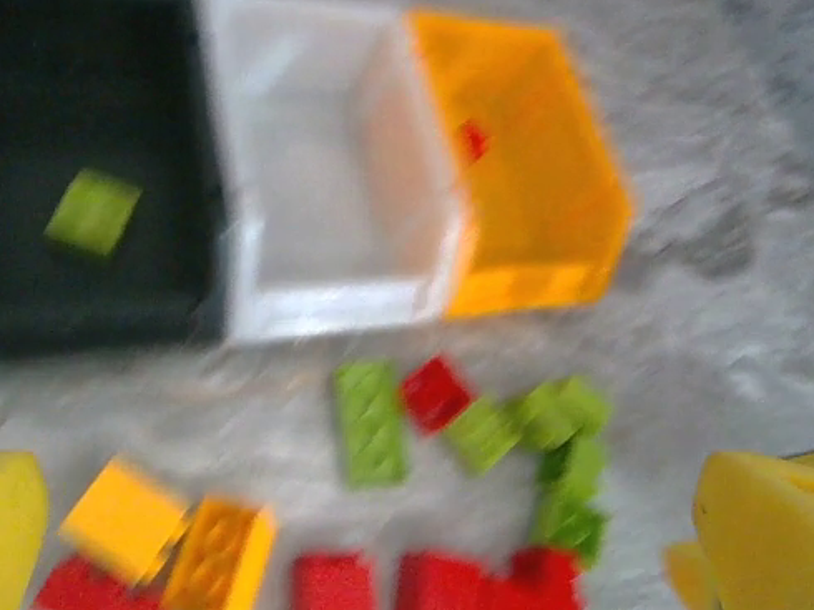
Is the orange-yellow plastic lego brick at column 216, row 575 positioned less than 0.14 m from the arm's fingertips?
No.
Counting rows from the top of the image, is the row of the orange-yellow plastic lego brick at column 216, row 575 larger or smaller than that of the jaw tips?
Larger.
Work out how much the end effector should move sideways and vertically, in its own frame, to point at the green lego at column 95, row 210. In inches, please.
Left by 5.4 in, then down by 2.1 in.
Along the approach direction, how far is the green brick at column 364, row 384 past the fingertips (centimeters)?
21.5 cm.
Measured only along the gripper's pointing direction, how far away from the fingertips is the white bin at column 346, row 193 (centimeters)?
31.8 cm.
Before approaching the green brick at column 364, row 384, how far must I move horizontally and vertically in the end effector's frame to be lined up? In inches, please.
Left by 0.1 in, then down by 5.8 in.
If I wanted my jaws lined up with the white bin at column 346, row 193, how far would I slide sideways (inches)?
Left by 0.5 in.
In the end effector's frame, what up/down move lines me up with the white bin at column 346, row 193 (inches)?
Down by 3.1 in.
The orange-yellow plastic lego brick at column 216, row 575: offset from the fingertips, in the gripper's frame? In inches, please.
Left by 2.5 in, then down by 6.9 in, then forward by 4.7 in.
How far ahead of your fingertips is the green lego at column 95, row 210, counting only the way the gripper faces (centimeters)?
23.2 cm.
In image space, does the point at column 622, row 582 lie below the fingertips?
Yes.
